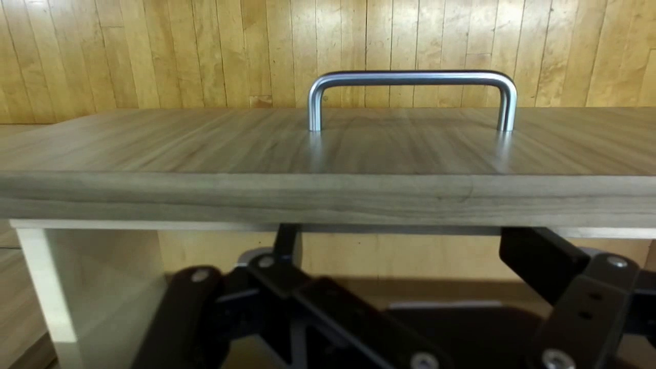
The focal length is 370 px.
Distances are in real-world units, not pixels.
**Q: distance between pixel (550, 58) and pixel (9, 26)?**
Around 1290 mm.

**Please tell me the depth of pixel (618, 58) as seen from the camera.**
Around 849 mm.

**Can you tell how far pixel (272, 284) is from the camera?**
Around 101 mm.

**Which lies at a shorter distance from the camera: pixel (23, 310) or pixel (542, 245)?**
Pixel (542, 245).

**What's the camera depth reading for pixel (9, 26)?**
Around 912 mm.

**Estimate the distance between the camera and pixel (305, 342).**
Around 92 mm.

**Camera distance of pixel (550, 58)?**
Around 859 mm.

